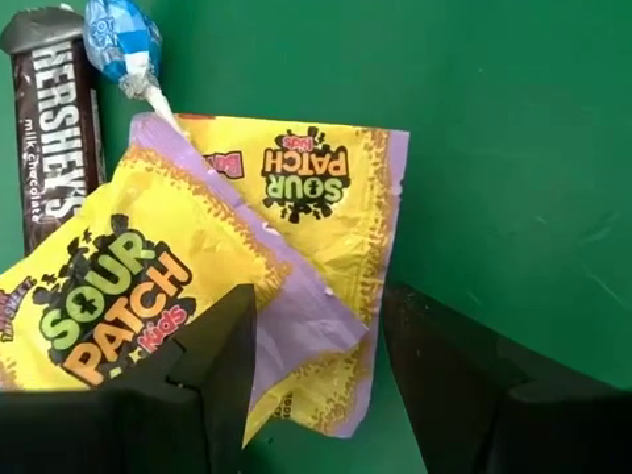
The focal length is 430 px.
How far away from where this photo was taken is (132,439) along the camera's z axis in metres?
0.035

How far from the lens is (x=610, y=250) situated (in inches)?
4.41

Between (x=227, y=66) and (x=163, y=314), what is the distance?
7.2 cm

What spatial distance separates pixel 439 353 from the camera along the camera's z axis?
0.259 ft

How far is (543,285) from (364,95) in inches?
2.64

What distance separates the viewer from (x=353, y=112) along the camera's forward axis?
0.387 feet

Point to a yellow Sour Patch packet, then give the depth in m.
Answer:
(125, 296), 0.101 m

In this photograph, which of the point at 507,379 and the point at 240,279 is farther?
the point at 240,279

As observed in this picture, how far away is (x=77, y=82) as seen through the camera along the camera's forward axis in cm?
11.8

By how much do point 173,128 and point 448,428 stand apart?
3.63 inches

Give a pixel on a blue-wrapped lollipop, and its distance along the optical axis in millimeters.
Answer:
(123, 38), 107 millimeters

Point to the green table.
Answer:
(539, 132)

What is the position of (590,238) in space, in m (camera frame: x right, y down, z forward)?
(0.067, 0.000, 0.112)

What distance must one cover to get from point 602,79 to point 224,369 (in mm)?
112

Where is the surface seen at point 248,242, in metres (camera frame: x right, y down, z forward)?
(-0.017, 0.001, 0.104)

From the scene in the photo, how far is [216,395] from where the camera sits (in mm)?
64

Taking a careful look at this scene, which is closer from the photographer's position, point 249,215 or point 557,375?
point 557,375

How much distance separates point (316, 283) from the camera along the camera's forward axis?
0.103m

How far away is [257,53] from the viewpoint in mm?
120
